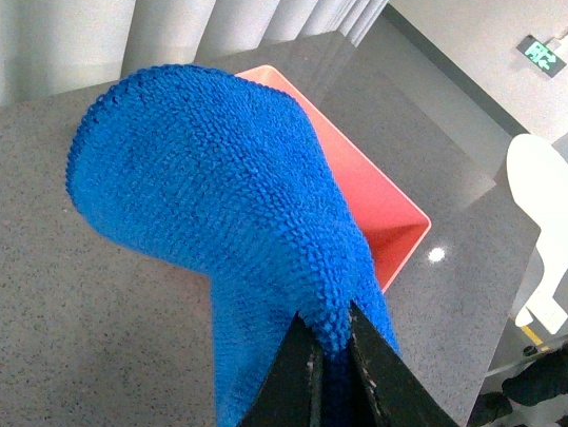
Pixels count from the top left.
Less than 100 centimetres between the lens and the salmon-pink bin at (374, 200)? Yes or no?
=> Yes.
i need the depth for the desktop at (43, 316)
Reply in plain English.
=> 38.6 centimetres.
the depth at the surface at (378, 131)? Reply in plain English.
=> Approximately 87.9 centimetres.
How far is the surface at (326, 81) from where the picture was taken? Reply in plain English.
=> The camera is 89.9 centimetres from the surface at (326, 81).
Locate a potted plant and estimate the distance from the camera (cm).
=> There isn't a potted plant in this view.
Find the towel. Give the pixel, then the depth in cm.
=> (212, 178), 10.9 centimetres
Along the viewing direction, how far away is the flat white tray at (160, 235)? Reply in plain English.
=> I can't tell, because I don't see any flat white tray.
